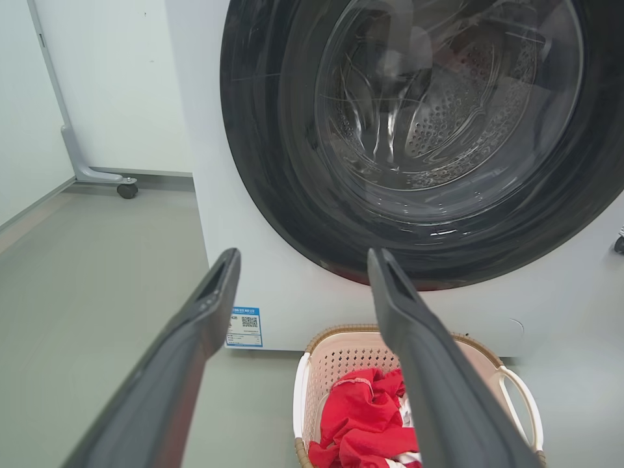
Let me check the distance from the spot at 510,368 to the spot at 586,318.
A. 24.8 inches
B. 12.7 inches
B. 12.7 inches
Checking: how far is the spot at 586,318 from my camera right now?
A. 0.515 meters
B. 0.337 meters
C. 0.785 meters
C. 0.785 meters
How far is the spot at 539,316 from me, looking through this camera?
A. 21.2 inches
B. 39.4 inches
A. 21.2 inches
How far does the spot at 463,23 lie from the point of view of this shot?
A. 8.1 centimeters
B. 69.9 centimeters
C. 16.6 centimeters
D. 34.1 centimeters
D. 34.1 centimeters
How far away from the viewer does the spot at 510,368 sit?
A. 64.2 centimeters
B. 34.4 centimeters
A. 64.2 centimeters
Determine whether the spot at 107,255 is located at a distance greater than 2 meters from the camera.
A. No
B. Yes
A. No
